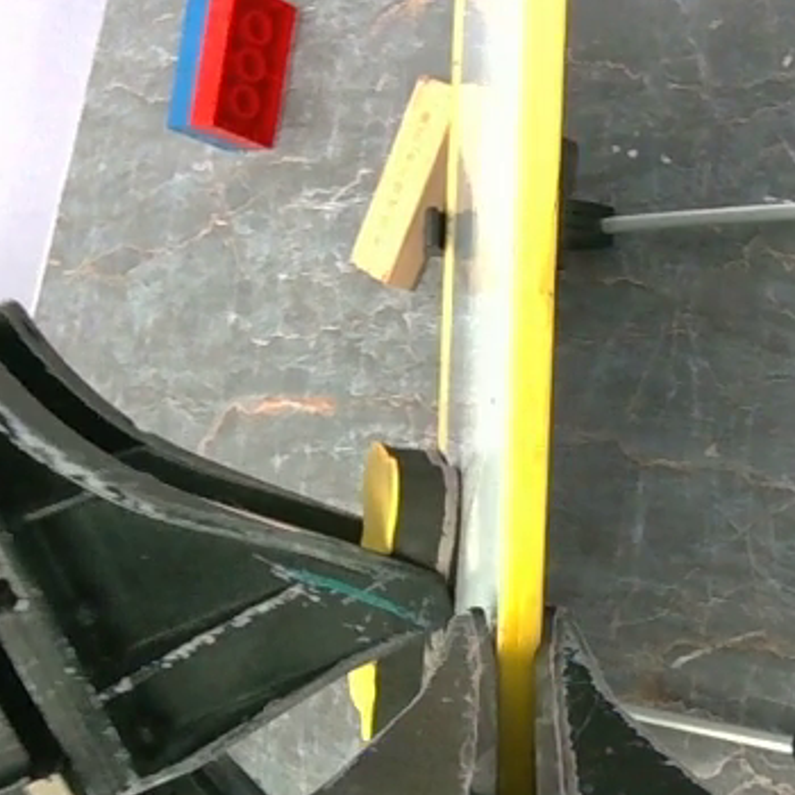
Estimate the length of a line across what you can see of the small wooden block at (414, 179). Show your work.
True span ≈ 7.4 cm
Opposite edges: (381, 280), (446, 84)
Span in pixels = √((446 - 381)² + (280 - 84)²) = 206 px
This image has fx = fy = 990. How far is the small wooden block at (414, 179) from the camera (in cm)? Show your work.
Depth = focal length × true span / span in pixels = 990 × 7.4 / 206 = 35.6 cm
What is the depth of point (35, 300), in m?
0.609
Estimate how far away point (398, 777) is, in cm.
8.7
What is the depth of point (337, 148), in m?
0.412
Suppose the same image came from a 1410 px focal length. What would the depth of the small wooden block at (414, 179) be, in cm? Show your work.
Depth = focal length × true span / span in pixels = 1410 × 7.4 / 206 = 50.7 cm
